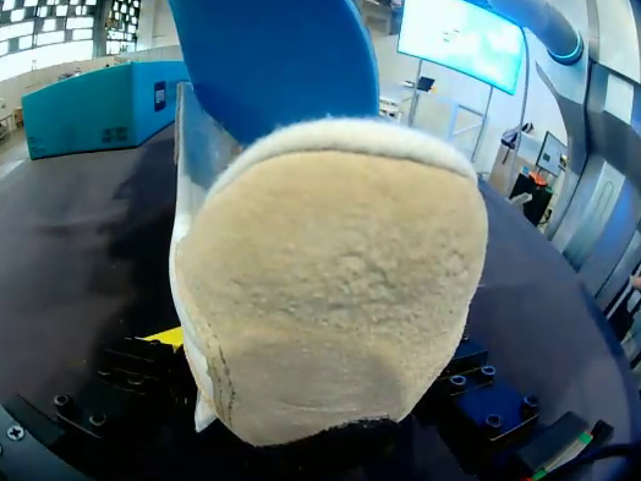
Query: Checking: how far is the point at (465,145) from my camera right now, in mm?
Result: Roughly 2857 millimetres.
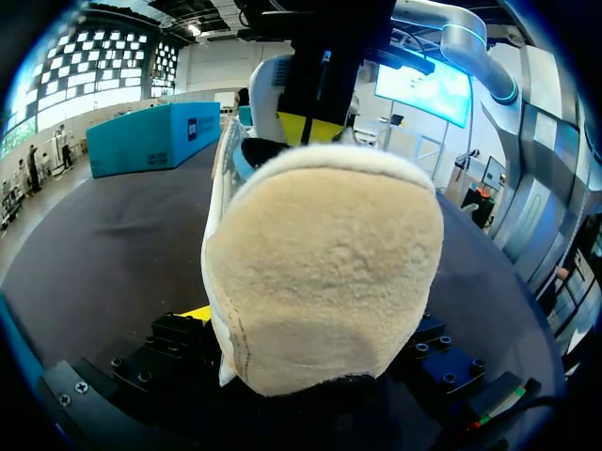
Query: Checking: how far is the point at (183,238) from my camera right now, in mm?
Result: Roughly 178 millimetres.
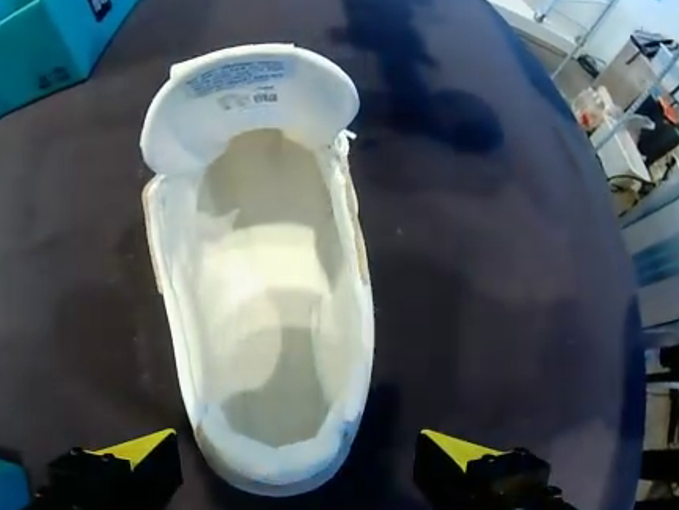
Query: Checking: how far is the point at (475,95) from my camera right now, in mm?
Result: Roughly 331 millimetres.
